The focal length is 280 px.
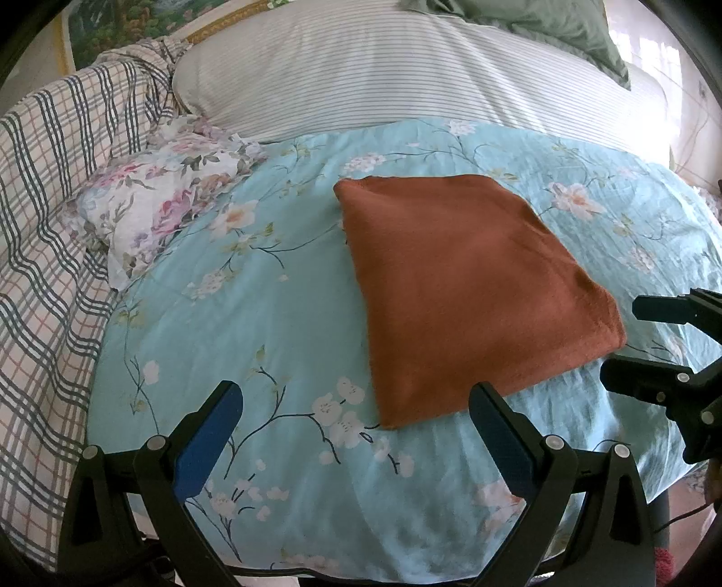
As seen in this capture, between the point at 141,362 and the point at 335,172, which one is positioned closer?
the point at 141,362

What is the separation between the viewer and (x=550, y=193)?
0.344m

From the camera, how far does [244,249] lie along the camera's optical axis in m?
0.348

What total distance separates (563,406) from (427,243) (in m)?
0.183

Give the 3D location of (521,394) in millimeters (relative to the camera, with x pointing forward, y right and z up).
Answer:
(176, 126, -69)

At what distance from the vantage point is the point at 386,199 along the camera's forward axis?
0.315 metres

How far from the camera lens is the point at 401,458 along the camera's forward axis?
0.163m

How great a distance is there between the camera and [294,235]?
0.350 meters

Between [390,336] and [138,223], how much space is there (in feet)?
1.486

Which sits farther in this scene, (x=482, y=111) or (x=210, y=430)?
(x=482, y=111)

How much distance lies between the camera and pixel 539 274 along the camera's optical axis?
8.14 inches

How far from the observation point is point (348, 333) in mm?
240

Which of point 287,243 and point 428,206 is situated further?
point 287,243

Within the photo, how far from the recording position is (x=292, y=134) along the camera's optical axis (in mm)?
536

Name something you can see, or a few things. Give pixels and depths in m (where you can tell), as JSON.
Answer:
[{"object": "rust-brown folded cloth", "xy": [469, 288], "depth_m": 0.207}, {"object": "green pillow", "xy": [554, 31]}, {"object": "striped cover", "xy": [383, 77], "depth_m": 0.423}, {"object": "crumpled floral garment", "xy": [158, 212], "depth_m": 0.382}, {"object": "plaid blanket", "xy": [50, 217]}, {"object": "blue floral sheet", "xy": [252, 317], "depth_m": 0.270}]

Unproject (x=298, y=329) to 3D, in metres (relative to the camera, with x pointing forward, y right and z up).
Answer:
(0.252, -0.053, -0.025)

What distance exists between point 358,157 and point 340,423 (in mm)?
430

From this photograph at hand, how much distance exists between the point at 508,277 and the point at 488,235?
0.056 metres
